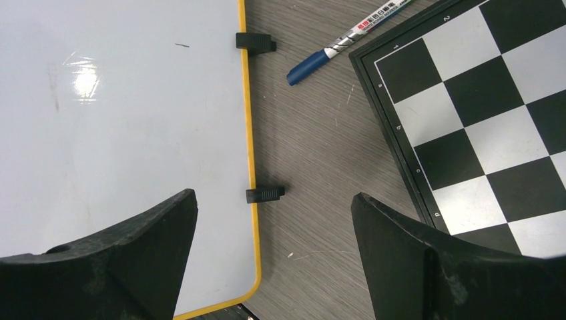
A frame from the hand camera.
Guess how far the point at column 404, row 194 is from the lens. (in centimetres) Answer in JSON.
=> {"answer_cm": 24.3}
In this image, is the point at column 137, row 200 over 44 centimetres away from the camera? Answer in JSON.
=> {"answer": false}
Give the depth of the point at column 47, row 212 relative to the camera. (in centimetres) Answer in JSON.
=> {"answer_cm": 21.4}
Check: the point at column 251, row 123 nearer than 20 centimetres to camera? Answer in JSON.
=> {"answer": false}
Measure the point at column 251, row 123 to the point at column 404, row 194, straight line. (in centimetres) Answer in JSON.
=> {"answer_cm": 15.1}
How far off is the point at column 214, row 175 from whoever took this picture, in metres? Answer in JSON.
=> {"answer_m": 0.266}
